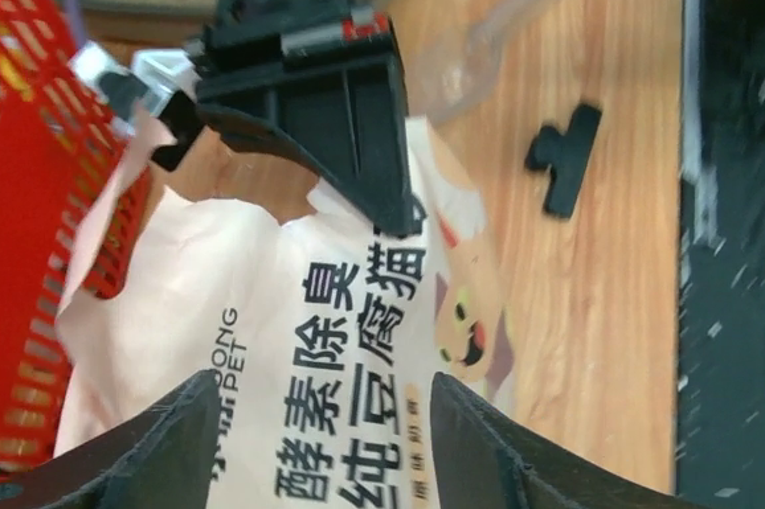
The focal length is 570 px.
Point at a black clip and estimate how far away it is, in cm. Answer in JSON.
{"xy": [559, 154], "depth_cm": 43.5}
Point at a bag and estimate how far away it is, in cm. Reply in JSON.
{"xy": [324, 312], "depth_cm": 24.3}
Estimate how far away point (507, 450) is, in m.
0.10
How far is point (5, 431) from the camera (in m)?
0.35
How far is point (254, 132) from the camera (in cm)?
28.6
